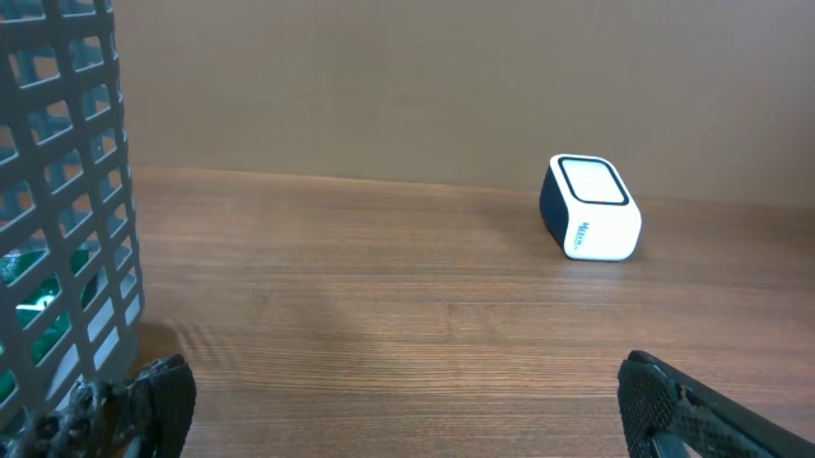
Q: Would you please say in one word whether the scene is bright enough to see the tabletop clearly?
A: Yes
Q: What's the depth of the thing @ <590, 208> in this frame?
A: 46.3 cm
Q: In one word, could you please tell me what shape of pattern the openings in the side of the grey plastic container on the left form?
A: Grid
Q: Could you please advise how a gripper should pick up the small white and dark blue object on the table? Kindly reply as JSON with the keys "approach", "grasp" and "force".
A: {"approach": "move forward slowly with the jaws open and centred on the object", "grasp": "close the jaws on its two opposite sides", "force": "gentle"}
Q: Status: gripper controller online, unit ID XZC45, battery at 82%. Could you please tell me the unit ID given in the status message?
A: The unit ID is XZC45.
